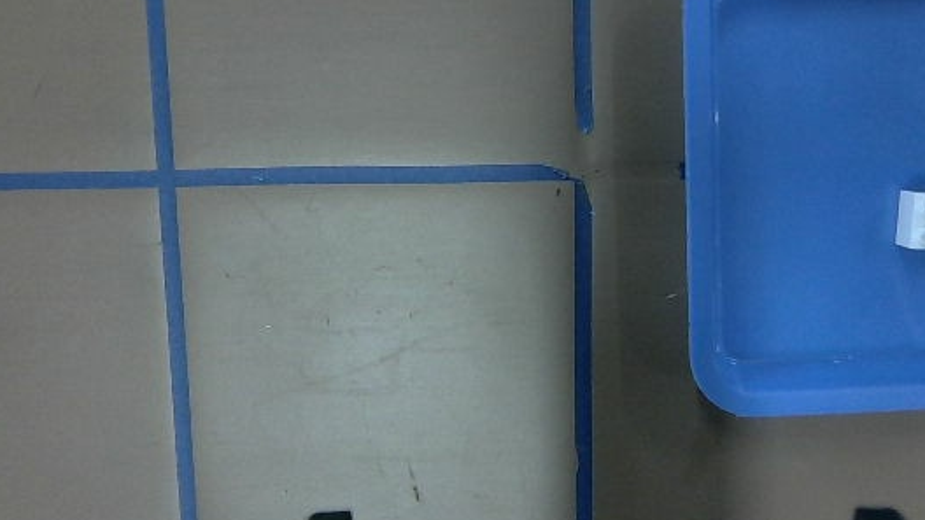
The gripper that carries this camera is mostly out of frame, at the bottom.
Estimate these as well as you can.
> Shift needed to aim at the blue tray at pixel (x=868, y=62), excluding any forward motion?
right by 6.7 inches, up by 4.6 inches
> How far is the blue tray at pixel (x=868, y=62) beyond where the jaws currently end, along the gripper axis?
12.6 inches
